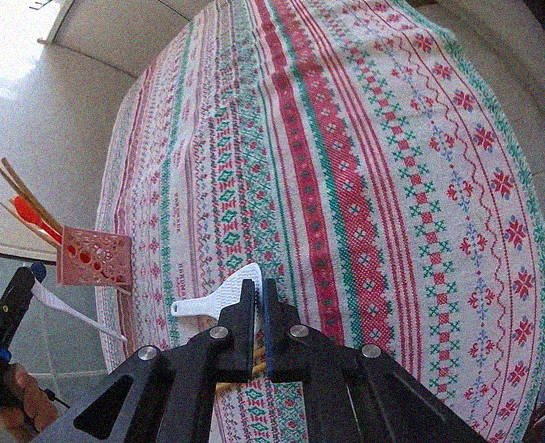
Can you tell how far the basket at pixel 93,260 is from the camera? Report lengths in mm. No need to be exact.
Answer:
219
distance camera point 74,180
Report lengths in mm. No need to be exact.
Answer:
525
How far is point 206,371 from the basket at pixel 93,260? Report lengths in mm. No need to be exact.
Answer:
255
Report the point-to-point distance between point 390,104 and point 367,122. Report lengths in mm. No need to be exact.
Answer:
23
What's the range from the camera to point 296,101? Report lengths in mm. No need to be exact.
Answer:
163
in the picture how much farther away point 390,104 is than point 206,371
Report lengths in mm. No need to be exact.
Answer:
65
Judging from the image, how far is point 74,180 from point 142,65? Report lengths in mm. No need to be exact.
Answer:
665
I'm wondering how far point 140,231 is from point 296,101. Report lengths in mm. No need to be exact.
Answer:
237
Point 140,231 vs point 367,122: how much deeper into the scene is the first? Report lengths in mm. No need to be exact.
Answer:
129
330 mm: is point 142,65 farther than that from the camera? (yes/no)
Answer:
Yes
